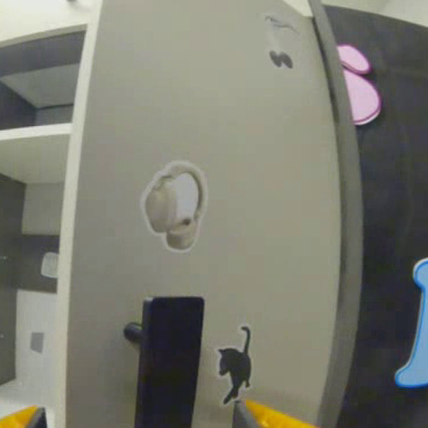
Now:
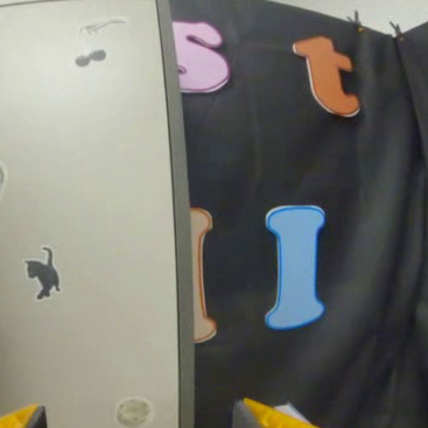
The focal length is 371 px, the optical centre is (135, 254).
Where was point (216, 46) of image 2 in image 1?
[364, 72]
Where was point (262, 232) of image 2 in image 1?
[409, 285]
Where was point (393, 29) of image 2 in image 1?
out of view
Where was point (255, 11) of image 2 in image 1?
[397, 33]
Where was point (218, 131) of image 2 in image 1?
[371, 170]
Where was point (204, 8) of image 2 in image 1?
[345, 29]
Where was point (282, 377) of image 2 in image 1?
out of view
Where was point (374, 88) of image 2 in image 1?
out of view
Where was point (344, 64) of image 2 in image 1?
out of view
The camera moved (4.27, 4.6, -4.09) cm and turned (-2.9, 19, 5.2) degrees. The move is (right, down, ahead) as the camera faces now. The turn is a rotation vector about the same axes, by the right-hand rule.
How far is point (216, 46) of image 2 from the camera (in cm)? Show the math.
In image 1: (364, 72)
Lens distortion: too large to triangulate
Depth by eye ≈ 72.3 cm
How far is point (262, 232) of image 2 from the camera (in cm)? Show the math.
In image 1: (409, 285)
Lens distortion: too large to triangulate
Depth by eye ≈ 76.9 cm
